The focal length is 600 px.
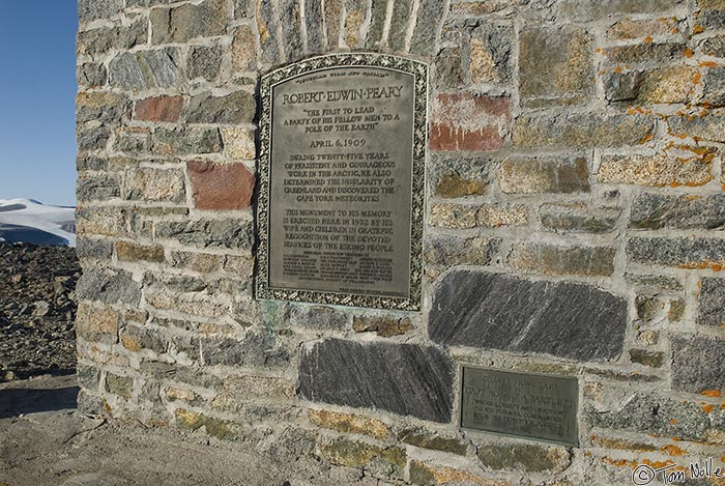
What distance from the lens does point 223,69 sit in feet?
10.9

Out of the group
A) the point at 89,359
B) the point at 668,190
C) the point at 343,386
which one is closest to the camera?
the point at 668,190

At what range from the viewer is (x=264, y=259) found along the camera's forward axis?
327cm

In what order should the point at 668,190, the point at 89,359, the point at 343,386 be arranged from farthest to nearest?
the point at 89,359 → the point at 343,386 → the point at 668,190

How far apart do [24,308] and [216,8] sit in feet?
17.9

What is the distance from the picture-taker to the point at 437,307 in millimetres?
2859

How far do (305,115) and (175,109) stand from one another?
836 millimetres

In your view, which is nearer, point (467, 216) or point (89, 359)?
point (467, 216)

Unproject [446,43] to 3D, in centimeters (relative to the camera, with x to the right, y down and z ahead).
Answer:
(39, -93, 280)

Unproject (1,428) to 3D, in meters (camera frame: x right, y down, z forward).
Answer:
(-2.14, 1.10, 3.57)

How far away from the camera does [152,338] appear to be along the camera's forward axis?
355cm

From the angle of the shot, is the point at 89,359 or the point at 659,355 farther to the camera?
the point at 89,359

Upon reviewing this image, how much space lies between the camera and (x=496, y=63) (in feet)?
8.94

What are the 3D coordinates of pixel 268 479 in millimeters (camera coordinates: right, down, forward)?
(-462, 1163, 2965)

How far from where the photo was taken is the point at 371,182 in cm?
298

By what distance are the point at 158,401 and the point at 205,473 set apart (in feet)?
2.31

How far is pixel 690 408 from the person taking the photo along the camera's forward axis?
2.45 metres

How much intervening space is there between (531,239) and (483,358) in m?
0.59

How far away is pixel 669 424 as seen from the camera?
8.13 ft

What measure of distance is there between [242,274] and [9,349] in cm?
377

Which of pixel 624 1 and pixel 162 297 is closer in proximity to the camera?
pixel 624 1

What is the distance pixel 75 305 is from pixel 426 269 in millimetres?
5997

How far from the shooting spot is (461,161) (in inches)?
110
